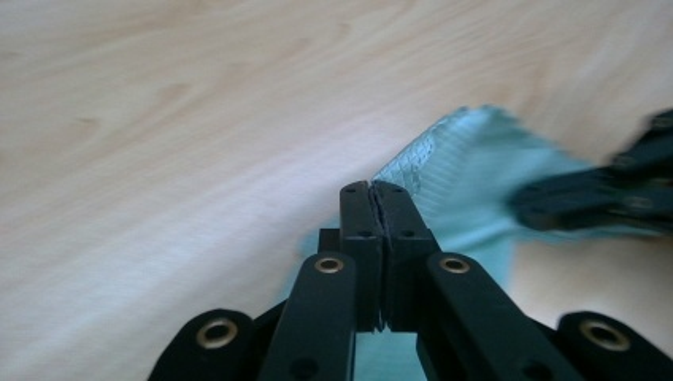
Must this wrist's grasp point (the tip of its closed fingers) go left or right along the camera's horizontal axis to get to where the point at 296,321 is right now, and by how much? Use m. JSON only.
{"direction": "left", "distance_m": 0.016}

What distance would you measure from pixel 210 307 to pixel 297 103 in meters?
0.120

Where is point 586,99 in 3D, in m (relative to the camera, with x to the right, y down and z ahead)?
(0.177, -0.065, 0.242)

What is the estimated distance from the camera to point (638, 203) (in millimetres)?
141

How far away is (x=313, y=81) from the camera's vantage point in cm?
21.3

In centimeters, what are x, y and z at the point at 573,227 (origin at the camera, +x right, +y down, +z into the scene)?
(11.2, 1.7, 16.2)

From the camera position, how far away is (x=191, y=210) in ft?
0.541

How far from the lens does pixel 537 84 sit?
0.242m

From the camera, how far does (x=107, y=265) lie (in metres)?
0.148

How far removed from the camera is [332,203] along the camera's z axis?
6.98 inches

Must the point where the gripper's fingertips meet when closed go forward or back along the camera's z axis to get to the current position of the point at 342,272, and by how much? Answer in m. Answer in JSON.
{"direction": "back", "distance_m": 0.042}

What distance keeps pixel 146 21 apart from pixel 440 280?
9.43 inches

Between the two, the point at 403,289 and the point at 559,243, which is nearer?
the point at 403,289

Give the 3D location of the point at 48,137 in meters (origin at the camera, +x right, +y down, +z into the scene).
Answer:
(-0.145, -0.027, 0.171)

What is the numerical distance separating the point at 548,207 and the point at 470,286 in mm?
122

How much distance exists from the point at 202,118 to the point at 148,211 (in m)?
0.059

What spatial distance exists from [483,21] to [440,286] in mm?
268

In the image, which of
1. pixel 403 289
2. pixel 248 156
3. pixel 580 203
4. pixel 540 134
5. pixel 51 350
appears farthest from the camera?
pixel 540 134

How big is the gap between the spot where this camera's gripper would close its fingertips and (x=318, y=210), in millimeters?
64

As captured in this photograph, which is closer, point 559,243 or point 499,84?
point 559,243

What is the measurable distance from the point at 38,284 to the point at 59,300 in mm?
12

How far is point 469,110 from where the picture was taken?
0.214 meters

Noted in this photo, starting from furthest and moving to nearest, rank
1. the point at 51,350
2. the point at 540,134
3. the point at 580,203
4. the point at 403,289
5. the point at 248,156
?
the point at 540,134 → the point at 248,156 → the point at 580,203 → the point at 51,350 → the point at 403,289

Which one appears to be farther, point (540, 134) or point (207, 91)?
point (540, 134)

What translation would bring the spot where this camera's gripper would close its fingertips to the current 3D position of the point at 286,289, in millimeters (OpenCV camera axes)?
(-32, 37, 41)

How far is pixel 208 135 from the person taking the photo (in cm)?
18.5

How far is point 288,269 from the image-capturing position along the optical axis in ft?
0.522
